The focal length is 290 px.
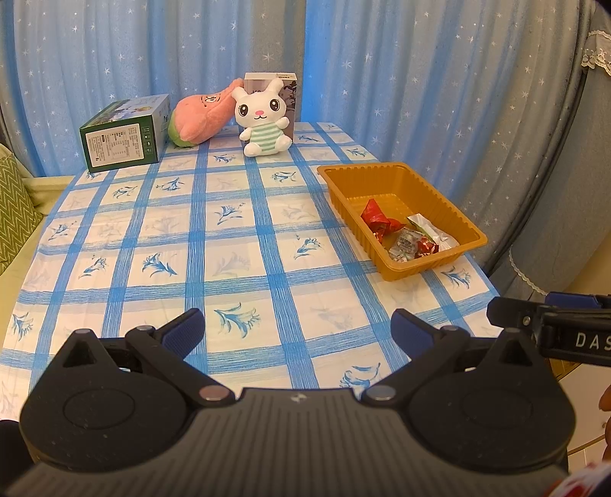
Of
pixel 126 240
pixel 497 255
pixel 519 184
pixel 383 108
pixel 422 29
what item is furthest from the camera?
pixel 497 255

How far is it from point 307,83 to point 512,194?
41.19 inches

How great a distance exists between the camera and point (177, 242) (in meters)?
0.448

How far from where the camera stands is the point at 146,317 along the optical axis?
1.102 feet

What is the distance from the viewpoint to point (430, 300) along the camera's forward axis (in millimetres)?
397

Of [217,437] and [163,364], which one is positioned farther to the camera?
[163,364]

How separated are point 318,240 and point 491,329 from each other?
1.067 feet

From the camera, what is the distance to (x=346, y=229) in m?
0.509

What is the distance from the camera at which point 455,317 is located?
1.223ft

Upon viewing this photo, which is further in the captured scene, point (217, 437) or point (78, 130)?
point (78, 130)

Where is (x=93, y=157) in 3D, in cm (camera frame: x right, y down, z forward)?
(-52.5, -21.7, 57.3)

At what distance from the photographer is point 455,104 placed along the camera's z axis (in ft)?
2.924

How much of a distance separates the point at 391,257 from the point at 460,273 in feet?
0.454

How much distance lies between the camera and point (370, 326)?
35.9cm

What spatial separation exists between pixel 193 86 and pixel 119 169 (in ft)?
1.464

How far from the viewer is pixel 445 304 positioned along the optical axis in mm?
390

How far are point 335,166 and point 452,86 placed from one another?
0.726 m

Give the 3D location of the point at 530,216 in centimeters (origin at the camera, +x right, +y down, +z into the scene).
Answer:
(111.3, -11.9, 103.0)

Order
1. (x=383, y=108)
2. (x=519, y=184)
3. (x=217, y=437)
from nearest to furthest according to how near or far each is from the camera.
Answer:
(x=217, y=437)
(x=383, y=108)
(x=519, y=184)

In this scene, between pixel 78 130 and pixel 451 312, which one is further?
pixel 78 130

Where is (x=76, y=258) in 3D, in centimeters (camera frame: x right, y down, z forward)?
(-39.0, 2.9, 39.0)

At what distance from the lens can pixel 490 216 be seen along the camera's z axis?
117.9 centimetres

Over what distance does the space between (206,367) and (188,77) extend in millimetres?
936
